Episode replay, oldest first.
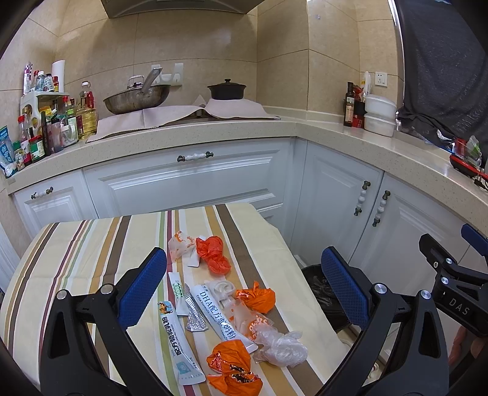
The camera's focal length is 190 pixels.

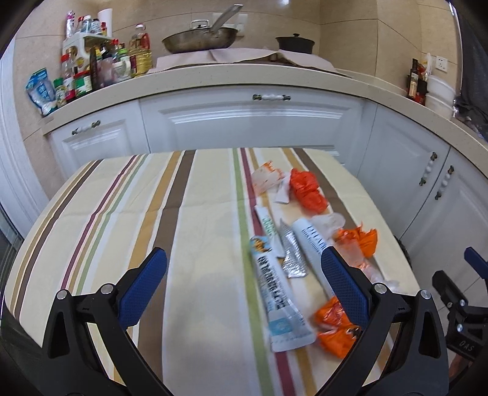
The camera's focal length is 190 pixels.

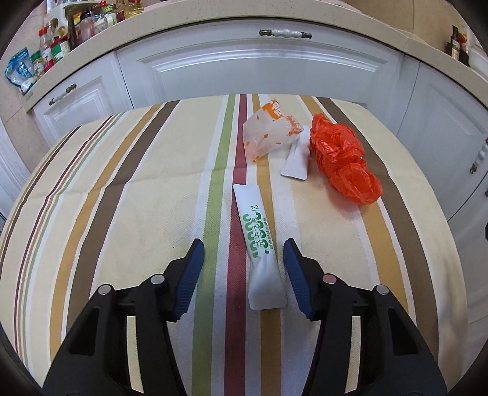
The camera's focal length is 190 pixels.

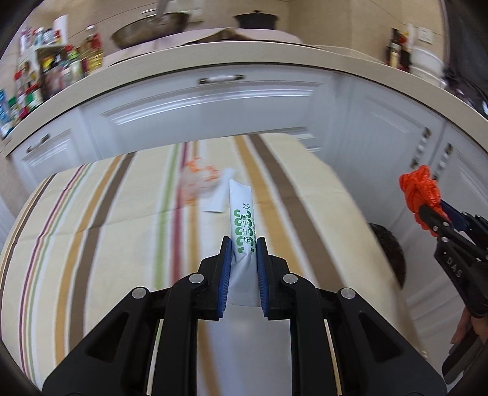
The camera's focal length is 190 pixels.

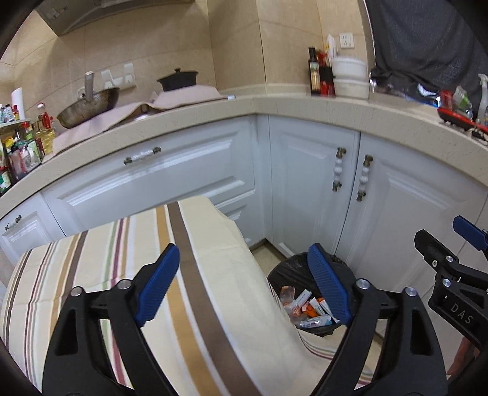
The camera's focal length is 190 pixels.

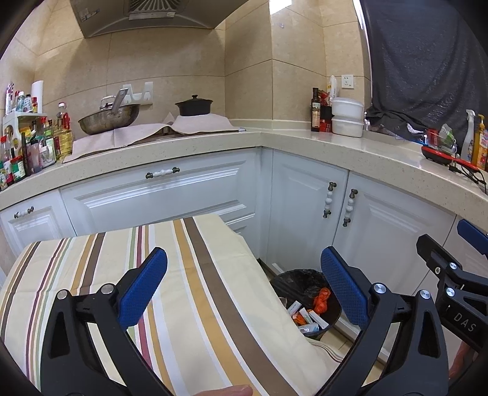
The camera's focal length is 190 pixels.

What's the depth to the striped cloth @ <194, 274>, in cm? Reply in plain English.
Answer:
Its depth is about 34.0 centimetres.
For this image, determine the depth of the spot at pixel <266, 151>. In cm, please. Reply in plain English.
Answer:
Maybe 77.2 centimetres.
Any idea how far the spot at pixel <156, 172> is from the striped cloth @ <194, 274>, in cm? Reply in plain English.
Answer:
roughly 37.2 centimetres
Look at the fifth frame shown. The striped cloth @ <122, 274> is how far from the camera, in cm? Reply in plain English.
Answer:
Looks like 26.7 centimetres.
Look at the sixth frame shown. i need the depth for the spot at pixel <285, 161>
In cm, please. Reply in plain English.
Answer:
It's 68.9 centimetres away.
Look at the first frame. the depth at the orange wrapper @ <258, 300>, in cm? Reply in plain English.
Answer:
The orange wrapper @ <258, 300> sits about 24.8 centimetres away.
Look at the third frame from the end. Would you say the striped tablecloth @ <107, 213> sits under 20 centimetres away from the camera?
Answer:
No.
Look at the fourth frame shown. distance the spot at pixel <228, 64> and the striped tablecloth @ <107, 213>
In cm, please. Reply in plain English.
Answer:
Roughly 43.7 centimetres.
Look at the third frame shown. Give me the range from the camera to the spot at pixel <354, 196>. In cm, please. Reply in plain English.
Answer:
About 12.1 centimetres.
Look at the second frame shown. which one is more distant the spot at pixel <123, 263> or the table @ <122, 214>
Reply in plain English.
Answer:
The more distant is the table @ <122, 214>.
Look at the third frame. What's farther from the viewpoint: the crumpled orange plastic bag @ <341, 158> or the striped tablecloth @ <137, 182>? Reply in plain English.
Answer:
the striped tablecloth
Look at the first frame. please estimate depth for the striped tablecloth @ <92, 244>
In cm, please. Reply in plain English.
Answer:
35.7 centimetres from the camera.
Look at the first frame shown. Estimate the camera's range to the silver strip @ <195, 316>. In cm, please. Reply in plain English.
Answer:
Depth: 23.5 centimetres.
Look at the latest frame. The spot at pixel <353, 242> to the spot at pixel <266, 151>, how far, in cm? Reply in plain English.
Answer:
Just about 49.2 centimetres.
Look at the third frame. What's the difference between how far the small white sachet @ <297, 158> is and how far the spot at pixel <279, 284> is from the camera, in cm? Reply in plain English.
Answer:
7.1 centimetres, approximately.
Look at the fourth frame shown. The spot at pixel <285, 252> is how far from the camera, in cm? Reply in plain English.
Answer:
It's 19.2 centimetres away.
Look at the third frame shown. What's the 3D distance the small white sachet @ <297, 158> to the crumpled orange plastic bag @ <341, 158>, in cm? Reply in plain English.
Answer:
About 5.2 centimetres.
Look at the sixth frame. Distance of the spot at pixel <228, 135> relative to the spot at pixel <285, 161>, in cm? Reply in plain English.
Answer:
Roughly 23.3 centimetres in a straight line.
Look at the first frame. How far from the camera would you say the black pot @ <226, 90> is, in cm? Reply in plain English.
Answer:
Depth: 76.7 centimetres.
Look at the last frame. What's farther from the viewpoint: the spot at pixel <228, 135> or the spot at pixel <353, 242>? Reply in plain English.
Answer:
The spot at pixel <228, 135> is farther.
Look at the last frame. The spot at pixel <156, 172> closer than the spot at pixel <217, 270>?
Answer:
No.
